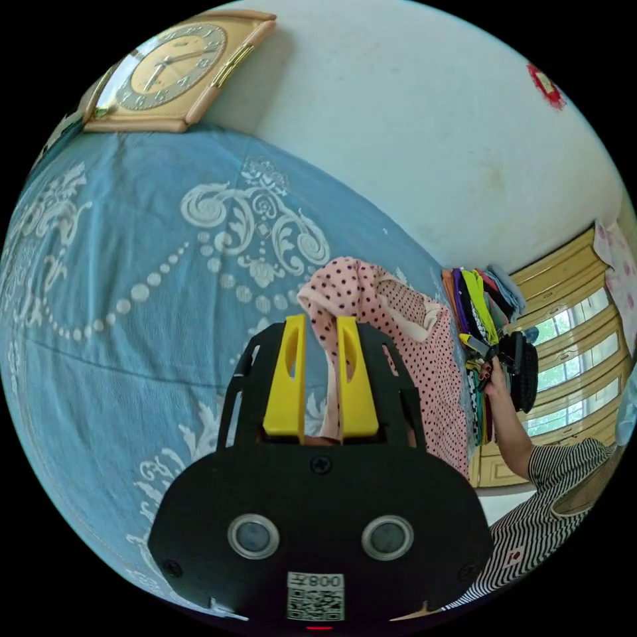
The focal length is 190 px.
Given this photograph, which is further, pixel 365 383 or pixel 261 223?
pixel 261 223

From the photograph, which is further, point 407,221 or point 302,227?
point 407,221

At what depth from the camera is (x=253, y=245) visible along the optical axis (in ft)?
0.927

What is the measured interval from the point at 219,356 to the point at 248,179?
38.0 centimetres

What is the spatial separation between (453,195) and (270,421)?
1096mm

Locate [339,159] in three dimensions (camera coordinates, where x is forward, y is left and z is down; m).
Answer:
(0.517, -0.065, -0.597)

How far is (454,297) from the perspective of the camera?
0.931 meters

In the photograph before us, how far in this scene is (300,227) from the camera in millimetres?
365

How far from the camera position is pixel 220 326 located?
0.703ft

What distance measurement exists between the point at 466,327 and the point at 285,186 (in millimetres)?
1065

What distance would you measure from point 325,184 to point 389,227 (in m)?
0.337

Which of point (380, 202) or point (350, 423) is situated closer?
point (350, 423)

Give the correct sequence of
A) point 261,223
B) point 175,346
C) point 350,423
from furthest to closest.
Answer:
point 261,223 > point 175,346 > point 350,423

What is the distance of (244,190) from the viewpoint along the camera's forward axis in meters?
0.305

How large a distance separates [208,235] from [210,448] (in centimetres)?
29.0

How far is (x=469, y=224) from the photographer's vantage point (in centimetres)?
80.3

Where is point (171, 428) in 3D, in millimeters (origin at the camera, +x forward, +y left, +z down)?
(140, 159, 111)

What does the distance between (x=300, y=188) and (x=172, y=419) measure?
0.547 meters

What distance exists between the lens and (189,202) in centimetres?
22.6

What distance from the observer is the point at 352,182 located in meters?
0.614

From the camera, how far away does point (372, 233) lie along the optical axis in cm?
56.8

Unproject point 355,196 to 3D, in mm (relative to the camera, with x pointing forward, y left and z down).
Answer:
(608, -131, -487)

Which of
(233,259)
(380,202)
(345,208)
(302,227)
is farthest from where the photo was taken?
(380,202)
